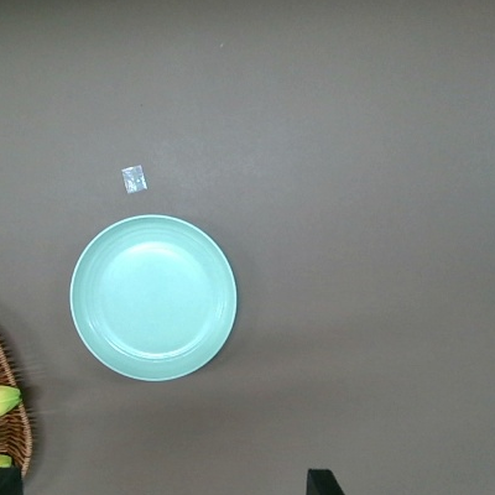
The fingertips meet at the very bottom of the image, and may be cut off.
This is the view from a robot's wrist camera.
**Question:** How far do the fingertips need to slide left or right to match up with the mint-green plate near (152, 291)? Tell me briefly.
**Answer:** Estimate: 0.04 m left.

**Question:** How far forward, along the gripper's axis, is the mint-green plate near (152, 291) from the tips of the jaws? Tell me briefly.
**Answer:** It's 0.42 m.

**Question:** How much do I need to move up or down, in my own frame, to center the gripper on the mint-green plate near (152, 291)? Tell me briefly.
**Answer:** The mint-green plate near (152, 291) is 0.03 m up.

